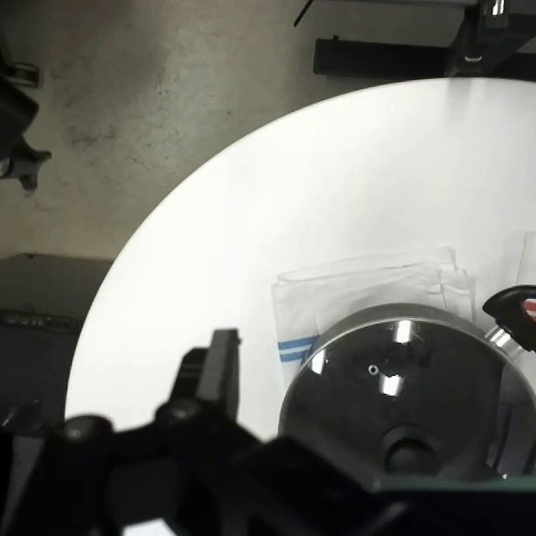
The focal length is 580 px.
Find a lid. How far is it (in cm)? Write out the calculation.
Location: (426, 366)
Endpoints: (286, 393), (532, 391)
Apparent size = √((532 − 286)² + (393 − 391)²) = 246 px
Physical size ≈ 23.1 cm
Depth = focal length × physical size / apparent size = 580 × 23.1 / 246 = 54.5 cm
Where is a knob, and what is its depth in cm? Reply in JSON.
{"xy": [411, 455], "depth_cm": 50.3}
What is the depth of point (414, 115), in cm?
60.8
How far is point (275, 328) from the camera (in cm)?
67.9
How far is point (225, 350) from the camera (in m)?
0.144
